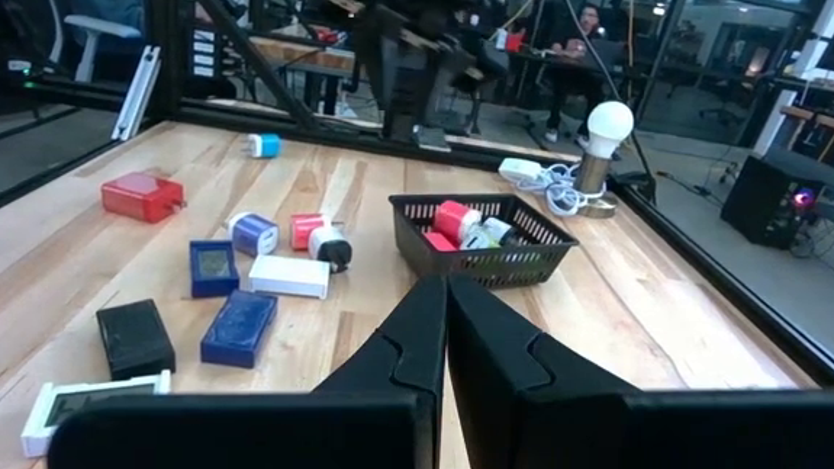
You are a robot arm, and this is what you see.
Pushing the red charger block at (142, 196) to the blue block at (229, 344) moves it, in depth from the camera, closer
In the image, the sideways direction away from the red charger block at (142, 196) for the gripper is right.
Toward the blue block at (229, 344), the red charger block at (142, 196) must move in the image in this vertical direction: down.
